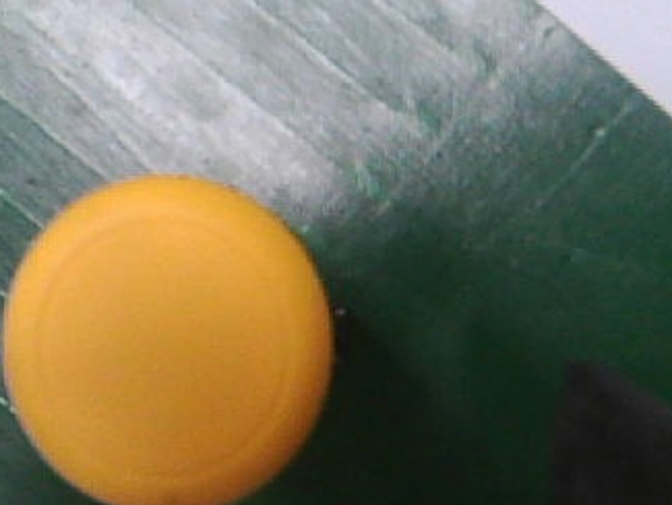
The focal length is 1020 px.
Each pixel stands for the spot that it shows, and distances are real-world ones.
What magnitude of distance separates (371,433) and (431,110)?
6.0cm

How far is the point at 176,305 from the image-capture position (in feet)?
0.373

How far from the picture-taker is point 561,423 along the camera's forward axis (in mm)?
118

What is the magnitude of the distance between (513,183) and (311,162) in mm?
37

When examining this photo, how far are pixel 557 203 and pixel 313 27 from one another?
55 mm

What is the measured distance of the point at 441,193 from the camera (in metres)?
0.189

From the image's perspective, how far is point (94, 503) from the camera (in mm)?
188

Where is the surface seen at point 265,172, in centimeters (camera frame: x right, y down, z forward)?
(-1.3, -1.5, 18.9)

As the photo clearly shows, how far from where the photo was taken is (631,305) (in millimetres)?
191

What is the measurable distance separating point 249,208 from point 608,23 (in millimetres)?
170

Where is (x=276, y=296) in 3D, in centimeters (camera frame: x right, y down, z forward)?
(-0.7, 0.5, 11.4)

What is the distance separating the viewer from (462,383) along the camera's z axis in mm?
191

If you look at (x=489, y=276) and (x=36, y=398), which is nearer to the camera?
(x=36, y=398)

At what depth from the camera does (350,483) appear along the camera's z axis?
0.190 metres

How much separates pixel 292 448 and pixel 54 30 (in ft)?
0.349

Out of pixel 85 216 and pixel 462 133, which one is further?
pixel 462 133

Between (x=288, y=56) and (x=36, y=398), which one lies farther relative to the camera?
(x=288, y=56)

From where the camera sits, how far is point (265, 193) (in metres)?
0.189

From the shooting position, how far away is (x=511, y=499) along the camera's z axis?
19.1 centimetres

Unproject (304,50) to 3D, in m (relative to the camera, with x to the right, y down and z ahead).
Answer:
(-0.006, -0.037, 0.188)

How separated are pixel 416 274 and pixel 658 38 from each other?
11.2cm
